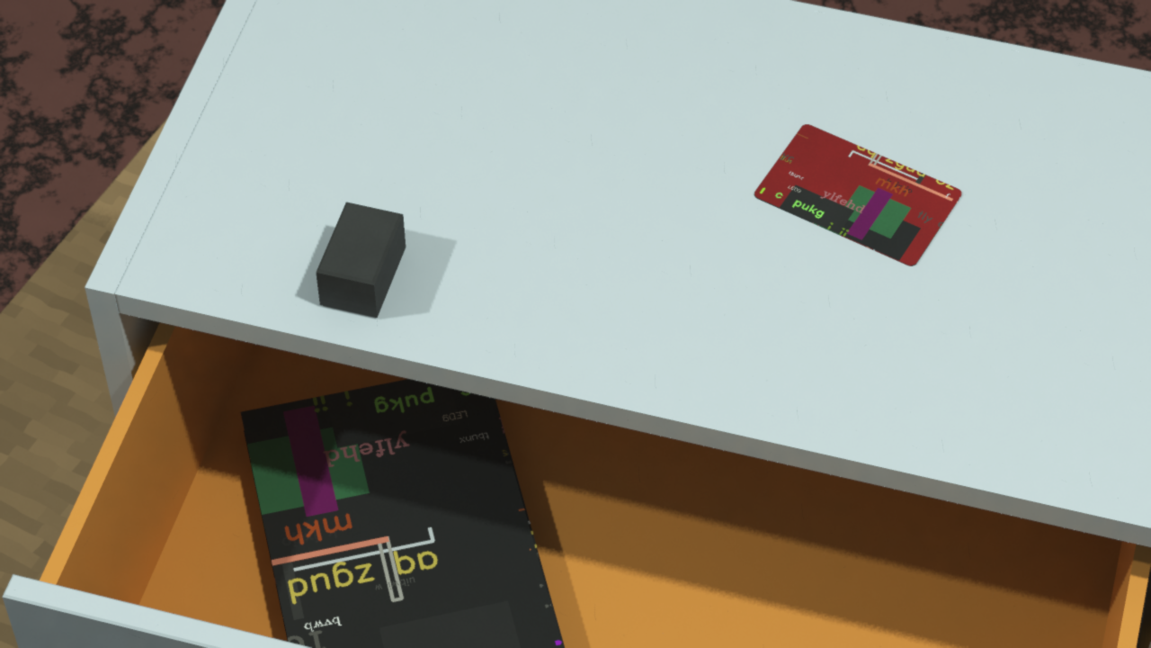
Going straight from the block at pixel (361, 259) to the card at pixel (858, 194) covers 0.8ft.
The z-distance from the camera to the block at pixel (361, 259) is 4.1ft.
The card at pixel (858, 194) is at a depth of 4.3ft.
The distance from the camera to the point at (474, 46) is 4.5ft.
